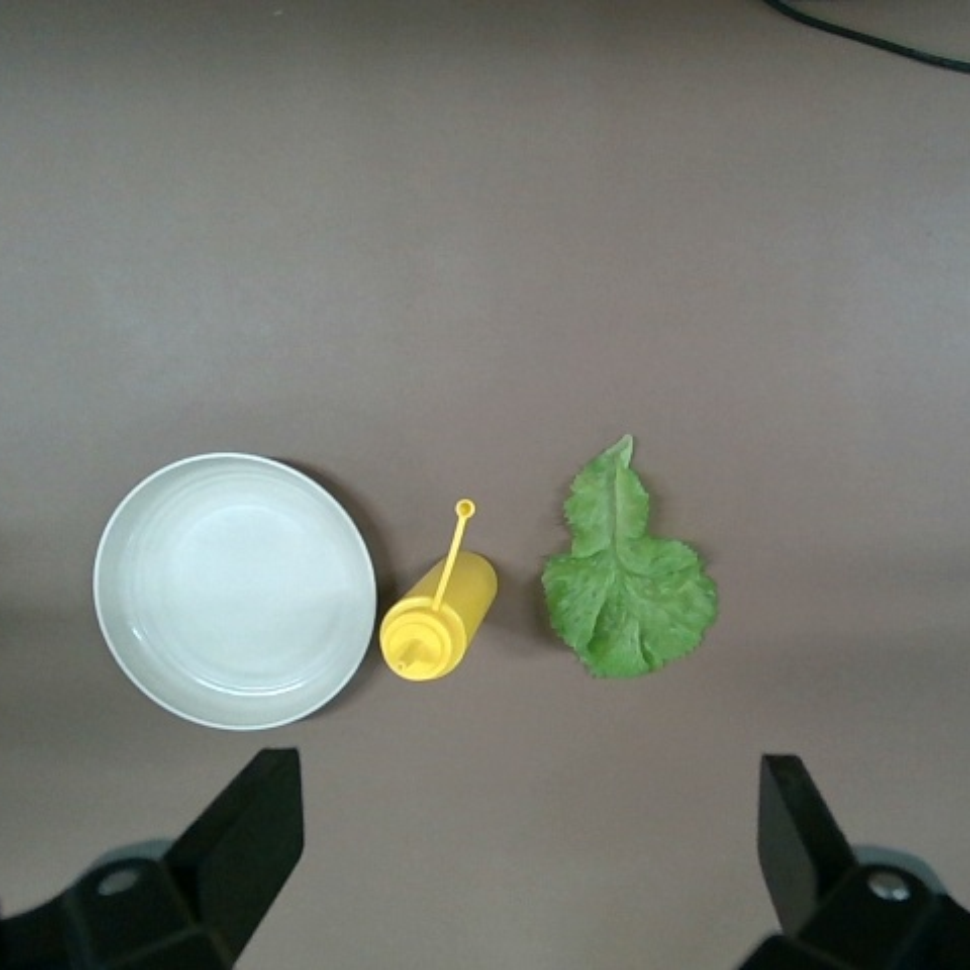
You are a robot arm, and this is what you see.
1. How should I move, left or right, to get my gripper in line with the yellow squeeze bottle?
The answer is left.
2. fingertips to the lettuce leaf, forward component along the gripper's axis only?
The lettuce leaf is 14.8 inches ahead.
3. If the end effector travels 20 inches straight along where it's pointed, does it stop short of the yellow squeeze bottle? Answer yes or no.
No
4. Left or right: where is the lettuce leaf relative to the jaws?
Going by the photo, right.
